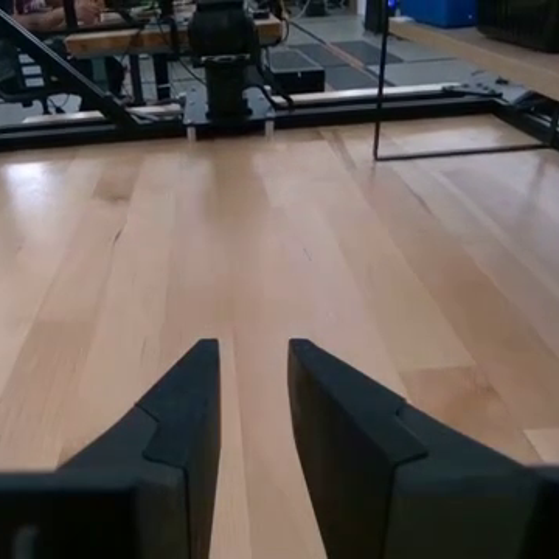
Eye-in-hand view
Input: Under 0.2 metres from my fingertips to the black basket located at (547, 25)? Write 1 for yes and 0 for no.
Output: 0
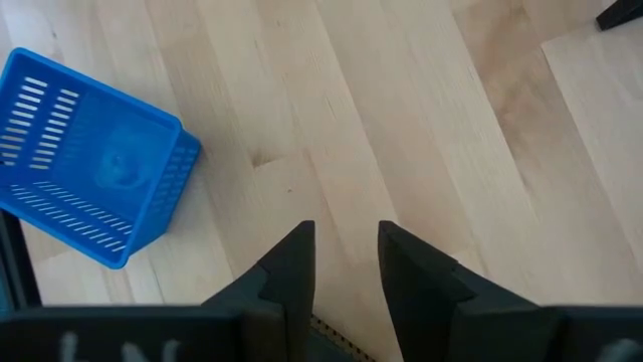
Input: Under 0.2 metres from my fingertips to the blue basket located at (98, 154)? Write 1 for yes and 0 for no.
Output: 0
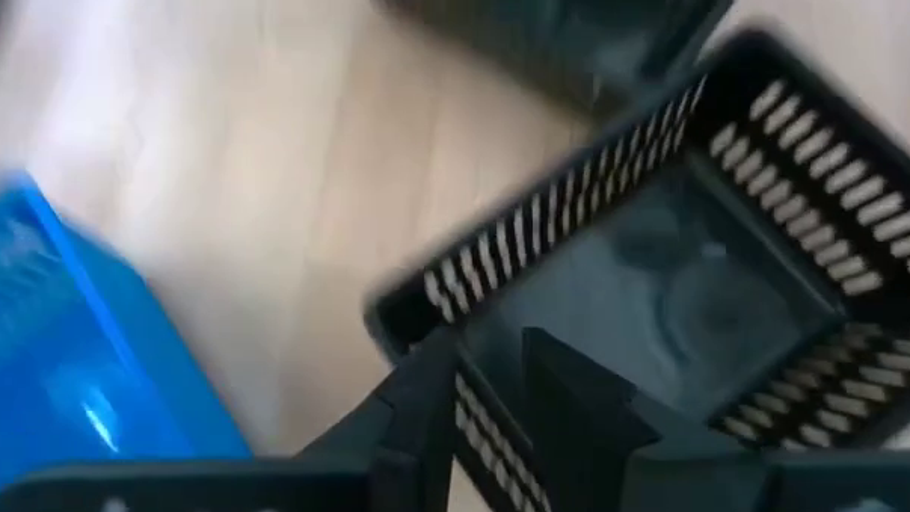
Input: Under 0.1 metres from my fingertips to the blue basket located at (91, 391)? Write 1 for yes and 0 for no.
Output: 0
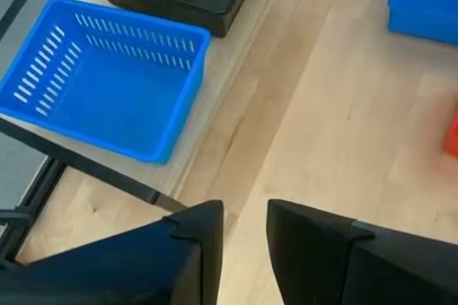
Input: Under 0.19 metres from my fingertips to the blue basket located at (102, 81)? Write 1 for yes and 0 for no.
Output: 0
